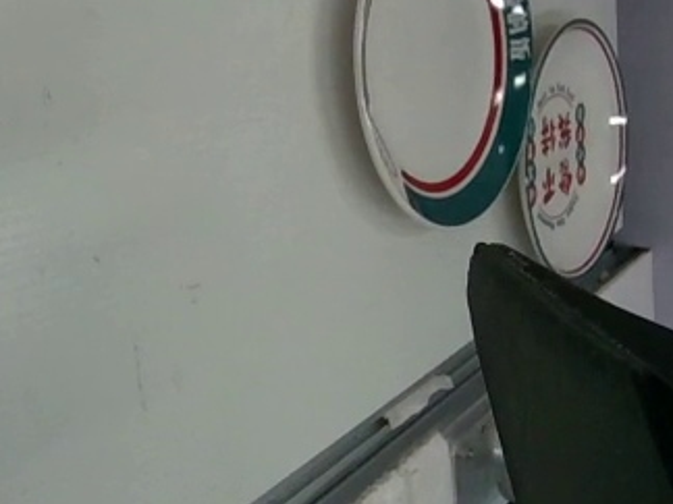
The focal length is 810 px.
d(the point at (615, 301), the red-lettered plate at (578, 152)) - 6.6 in
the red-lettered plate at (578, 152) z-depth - 26.4 in
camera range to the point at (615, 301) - 30.2 in
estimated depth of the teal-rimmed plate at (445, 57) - 19.2 in
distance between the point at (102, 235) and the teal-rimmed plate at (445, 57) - 10.3 in
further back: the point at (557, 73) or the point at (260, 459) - the point at (557, 73)
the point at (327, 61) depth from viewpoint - 15.9 in
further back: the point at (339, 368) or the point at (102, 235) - the point at (339, 368)
